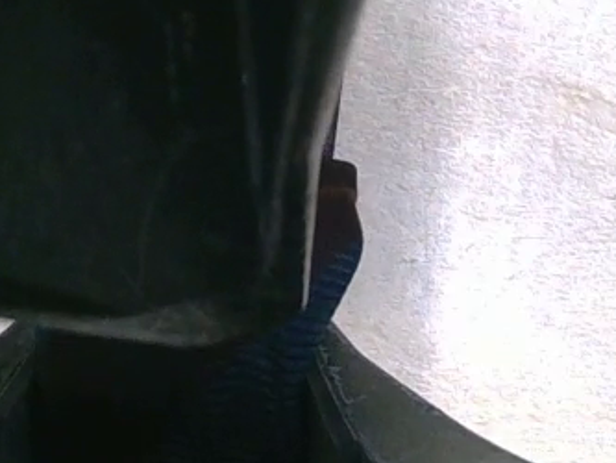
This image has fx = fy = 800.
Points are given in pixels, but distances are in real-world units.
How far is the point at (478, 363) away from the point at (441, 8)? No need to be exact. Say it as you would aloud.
Seventy-two millimetres.
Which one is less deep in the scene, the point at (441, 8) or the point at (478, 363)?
The point at (441, 8).
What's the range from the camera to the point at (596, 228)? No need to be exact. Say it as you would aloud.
One hundred fifty-nine millimetres.
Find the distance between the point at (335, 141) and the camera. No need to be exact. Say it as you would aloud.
One hundred forty-seven millimetres.
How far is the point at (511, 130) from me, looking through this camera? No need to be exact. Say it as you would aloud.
One hundred fifty millimetres.
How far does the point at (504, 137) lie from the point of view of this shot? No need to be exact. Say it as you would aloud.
One hundred fifty millimetres.
